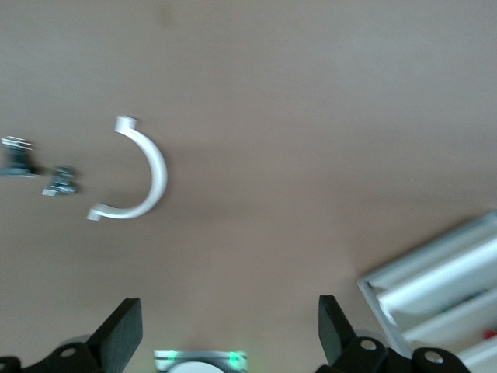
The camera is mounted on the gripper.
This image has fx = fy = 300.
how far up or down should you move the gripper, in its own frame, to line up on the white curved clamp? (in metres) Tell me briefly.
Answer: 0.139 metres up in the tool frame.
Side offset from my fingertips to the white curved clamp? (in metres) Tell me briefly.
Answer: 0.193 metres left, more or less.
How far does the arm still need to advance before the fingertips are even with the white curved clamp? (in metres) Tell me briefly.
Answer: 0.334 metres more.
